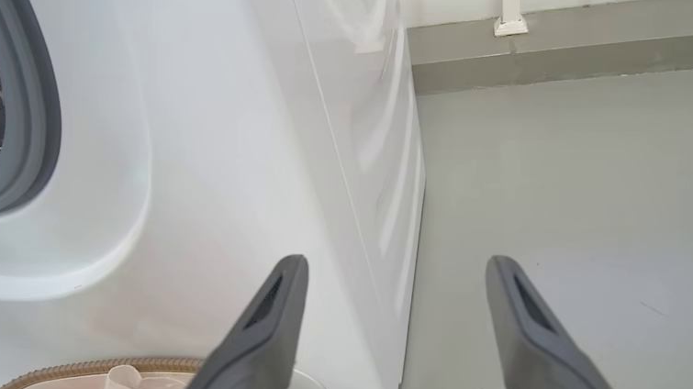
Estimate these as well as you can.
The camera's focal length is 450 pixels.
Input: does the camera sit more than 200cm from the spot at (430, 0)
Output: No.
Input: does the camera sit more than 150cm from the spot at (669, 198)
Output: No.
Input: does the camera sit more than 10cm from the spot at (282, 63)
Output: Yes.
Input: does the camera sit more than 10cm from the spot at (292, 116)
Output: Yes.
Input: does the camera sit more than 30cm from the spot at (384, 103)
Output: Yes.
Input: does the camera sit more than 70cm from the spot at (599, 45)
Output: Yes.
